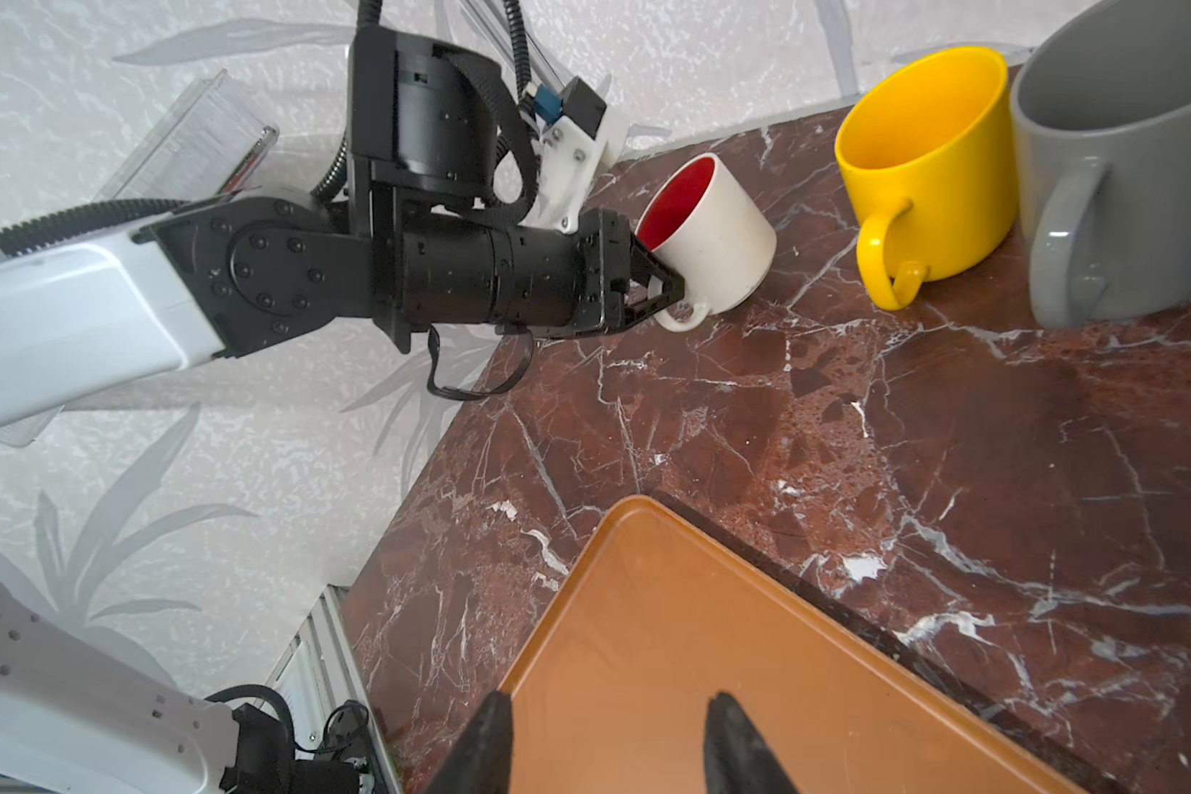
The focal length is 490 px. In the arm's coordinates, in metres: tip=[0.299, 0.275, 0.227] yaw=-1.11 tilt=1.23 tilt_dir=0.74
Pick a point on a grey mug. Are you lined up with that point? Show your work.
Grey mug: pixel (1153, 94)
Going straight down, the gripper lands at: (878, 786)
Offset right in the image: about 0.213 m
Offset up in the image: about 0.227 m
Image right, in the arm's axes = (cos(yaw), sin(yaw)) = (cos(-1.11), sin(-1.11)) = (0.445, -0.896)
Image up, in the arm's axes = (-sin(yaw), cos(yaw)) = (0.896, 0.445)
Move = offset right * image right + offset up * image up = 0.213 * (0.445, -0.896) + 0.227 * (0.896, 0.445) = (0.298, -0.090) m
New position = tip + move = (0.299, 0.275) + (0.298, -0.090) = (0.597, 0.185) m
Length of the move = sqrt(0.298^2 + (-0.090)^2) = 0.311 m
Lined up (within 0.02 m)? 0.311 >= 0.02, so no
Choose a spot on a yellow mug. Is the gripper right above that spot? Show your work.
Yellow mug: pixel (932, 97)
Going straight down, the gripper lands at: (878, 786)
Offset right in the image: about 0.157 m
Offset up in the image: about 0.306 m
Image right, in the arm's axes = (cos(yaw), sin(yaw)) = (cos(-1.11), sin(-1.11)) = (0.445, -0.896)
Image up, in the arm's axes = (-sin(yaw), cos(yaw)) = (0.896, 0.445)
Move = offset right * image right + offset up * image up = 0.157 * (0.445, -0.896) + 0.306 * (0.896, 0.445) = (0.344, -0.005) m
New position = tip + move = (0.299, 0.275) + (0.344, -0.005) = (0.643, 0.270) m
Length of the move = sqrt(0.344^2 + (-0.005)^2) = 0.344 m
Lined up (within 0.02 m)? 0.344 >= 0.02, so no
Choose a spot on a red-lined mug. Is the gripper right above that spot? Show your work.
Red-lined mug: pixel (707, 232)
Going straight down, the gripper lands at: (878, 786)
Offset right in the image: about 0.014 m (as if seen from straight overhead; perspective puts the point's pixel left of the landing spot)
Offset up in the image: about 0.296 m
Image right, in the arm's axes = (cos(yaw), sin(yaw)) = (cos(-1.11), sin(-1.11)) = (0.445, -0.896)
Image up, in the arm's axes = (-sin(yaw), cos(yaw)) = (0.896, 0.445)
Move = offset right * image right + offset up * image up = 0.014 * (0.445, -0.896) + 0.296 * (0.896, 0.445) = (0.271, 0.119) m
New position = tip + move = (0.299, 0.275) + (0.271, 0.119) = (0.570, 0.394) m
Length of the move = sqrt(0.271^2 + 0.119^2) = 0.296 m
Lined up (within 0.02 m)? 0.296 >= 0.02, so no
